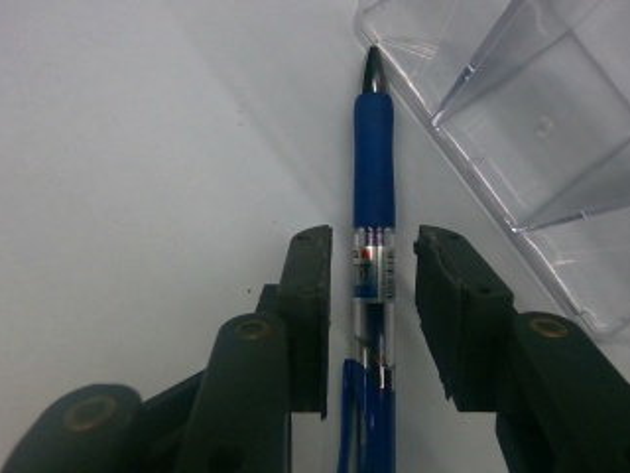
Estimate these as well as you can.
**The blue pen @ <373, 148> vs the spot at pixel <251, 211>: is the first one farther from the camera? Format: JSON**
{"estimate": false}

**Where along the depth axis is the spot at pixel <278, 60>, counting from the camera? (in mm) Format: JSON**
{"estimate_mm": 132}

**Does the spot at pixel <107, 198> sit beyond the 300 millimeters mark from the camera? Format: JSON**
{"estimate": false}

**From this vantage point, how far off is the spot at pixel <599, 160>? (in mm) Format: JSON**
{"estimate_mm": 129}

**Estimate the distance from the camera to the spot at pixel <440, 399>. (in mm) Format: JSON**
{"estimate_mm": 121}

